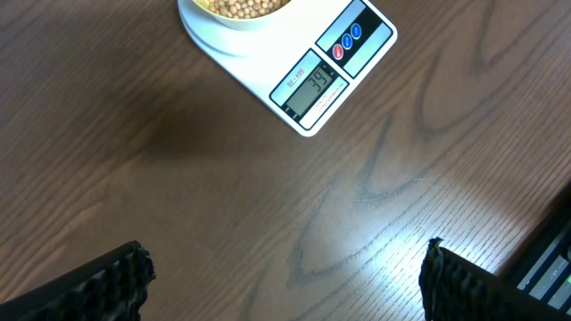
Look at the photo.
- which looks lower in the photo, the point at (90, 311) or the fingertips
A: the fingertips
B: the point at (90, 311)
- B
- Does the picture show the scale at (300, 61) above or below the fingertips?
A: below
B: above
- B
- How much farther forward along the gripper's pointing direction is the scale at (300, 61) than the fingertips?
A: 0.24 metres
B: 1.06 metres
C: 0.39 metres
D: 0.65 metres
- A
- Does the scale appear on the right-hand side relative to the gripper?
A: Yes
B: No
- A
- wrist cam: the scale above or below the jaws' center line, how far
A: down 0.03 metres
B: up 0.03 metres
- B
